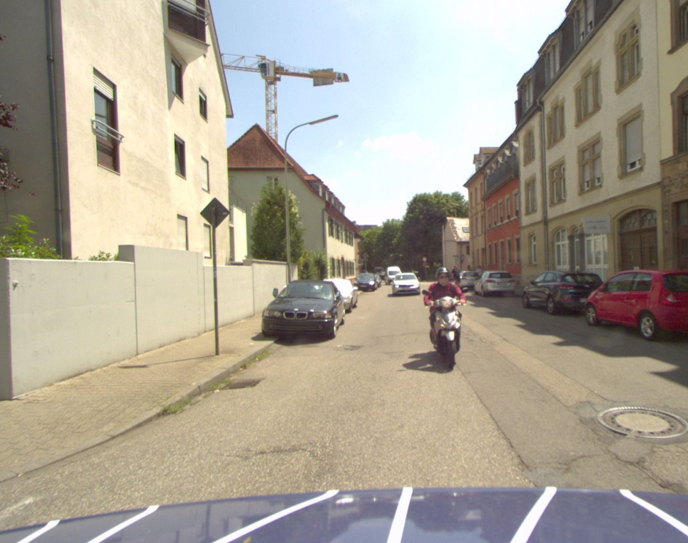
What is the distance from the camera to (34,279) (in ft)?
20.3

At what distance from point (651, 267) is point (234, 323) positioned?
1431cm

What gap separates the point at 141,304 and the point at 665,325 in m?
9.96

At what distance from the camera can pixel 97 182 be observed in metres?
10.6

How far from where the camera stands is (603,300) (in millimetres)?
9502

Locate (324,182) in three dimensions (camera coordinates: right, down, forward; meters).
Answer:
(-1.26, -7.70, 37.39)

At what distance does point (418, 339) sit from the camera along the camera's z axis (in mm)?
10245

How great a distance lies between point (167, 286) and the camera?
961cm

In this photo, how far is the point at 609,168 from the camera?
15.9 metres

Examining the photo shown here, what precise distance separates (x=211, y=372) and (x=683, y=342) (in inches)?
378

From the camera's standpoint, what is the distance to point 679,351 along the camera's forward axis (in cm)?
737

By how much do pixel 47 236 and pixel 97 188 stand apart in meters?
1.67

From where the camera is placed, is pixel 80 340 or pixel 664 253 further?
pixel 664 253

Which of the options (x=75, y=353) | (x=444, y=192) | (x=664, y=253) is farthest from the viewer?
(x=444, y=192)

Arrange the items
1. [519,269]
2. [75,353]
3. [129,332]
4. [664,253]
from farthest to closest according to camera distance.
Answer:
[519,269], [664,253], [129,332], [75,353]

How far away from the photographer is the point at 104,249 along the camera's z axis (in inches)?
423

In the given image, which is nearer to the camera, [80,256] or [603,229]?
[80,256]

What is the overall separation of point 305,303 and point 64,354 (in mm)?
5134

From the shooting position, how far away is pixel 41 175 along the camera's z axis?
9429mm

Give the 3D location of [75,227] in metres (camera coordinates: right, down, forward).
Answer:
(-5.38, -0.90, 9.72)

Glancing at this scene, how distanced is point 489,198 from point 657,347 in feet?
107

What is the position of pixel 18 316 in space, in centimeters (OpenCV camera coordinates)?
(-392, 56, 594)

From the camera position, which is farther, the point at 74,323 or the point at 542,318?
the point at 542,318
